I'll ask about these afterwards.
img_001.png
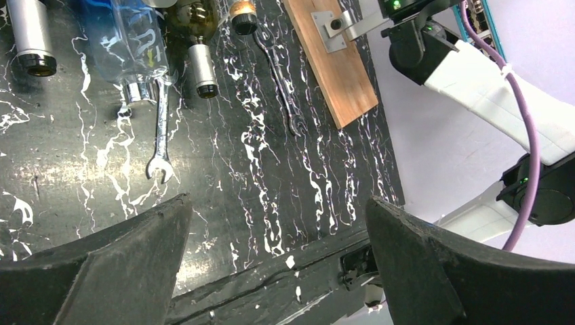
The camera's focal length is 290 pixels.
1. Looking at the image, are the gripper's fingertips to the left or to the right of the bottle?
right
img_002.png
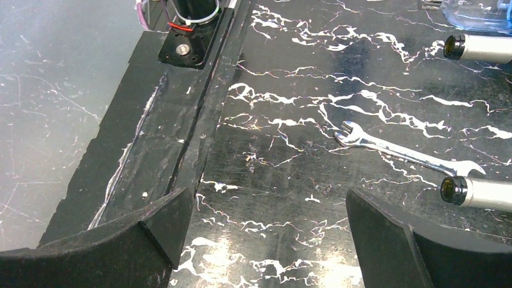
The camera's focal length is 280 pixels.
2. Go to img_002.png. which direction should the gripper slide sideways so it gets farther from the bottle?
left
